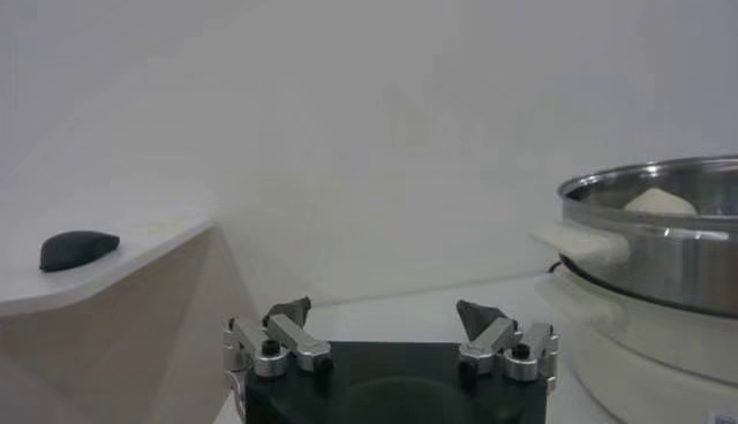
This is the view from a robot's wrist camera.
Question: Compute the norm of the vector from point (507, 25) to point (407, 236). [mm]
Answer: Close to 397 millimeters.

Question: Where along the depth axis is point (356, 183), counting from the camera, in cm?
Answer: Around 68.9 centimeters.

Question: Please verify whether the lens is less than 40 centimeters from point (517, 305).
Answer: No

